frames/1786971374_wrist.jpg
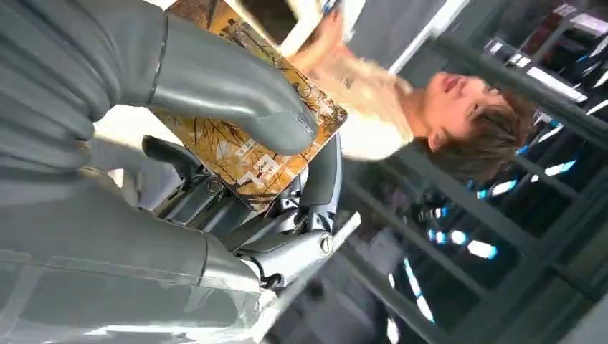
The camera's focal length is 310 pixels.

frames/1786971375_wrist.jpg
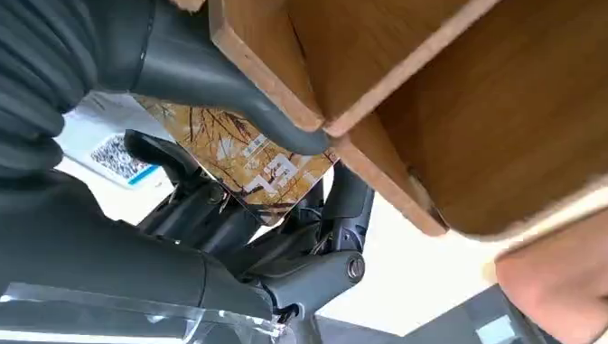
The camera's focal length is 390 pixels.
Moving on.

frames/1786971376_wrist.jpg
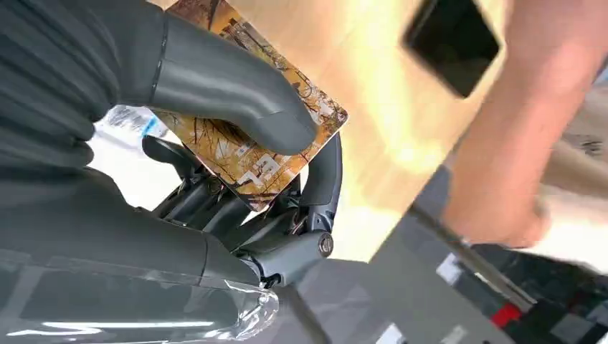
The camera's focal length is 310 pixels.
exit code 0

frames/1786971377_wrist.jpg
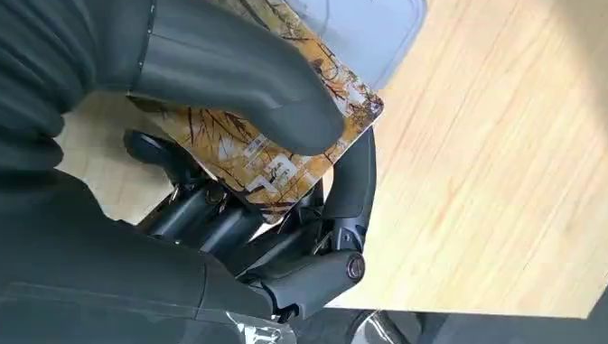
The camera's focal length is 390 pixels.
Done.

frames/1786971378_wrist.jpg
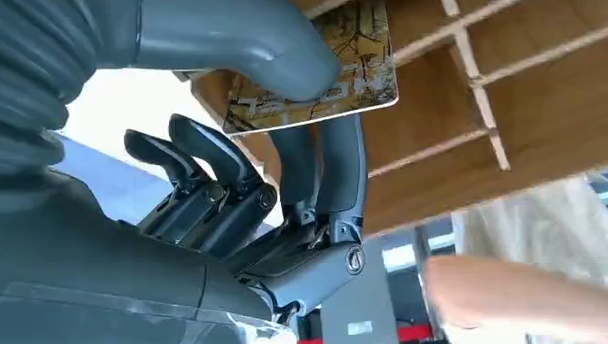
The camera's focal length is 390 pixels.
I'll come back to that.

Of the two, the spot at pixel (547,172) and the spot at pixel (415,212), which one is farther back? spot at pixel (415,212)
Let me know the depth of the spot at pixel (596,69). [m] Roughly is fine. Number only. 0.18
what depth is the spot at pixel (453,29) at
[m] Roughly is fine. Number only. 0.13
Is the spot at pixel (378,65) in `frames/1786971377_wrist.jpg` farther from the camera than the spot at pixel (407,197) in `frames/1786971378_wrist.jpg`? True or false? False
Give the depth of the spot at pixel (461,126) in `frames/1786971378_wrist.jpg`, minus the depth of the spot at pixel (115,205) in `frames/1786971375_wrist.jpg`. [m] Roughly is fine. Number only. -0.03
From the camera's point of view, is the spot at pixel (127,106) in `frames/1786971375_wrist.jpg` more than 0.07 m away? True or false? True
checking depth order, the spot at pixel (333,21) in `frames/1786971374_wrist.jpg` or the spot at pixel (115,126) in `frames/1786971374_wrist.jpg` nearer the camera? spot at pixel (115,126) in `frames/1786971374_wrist.jpg`
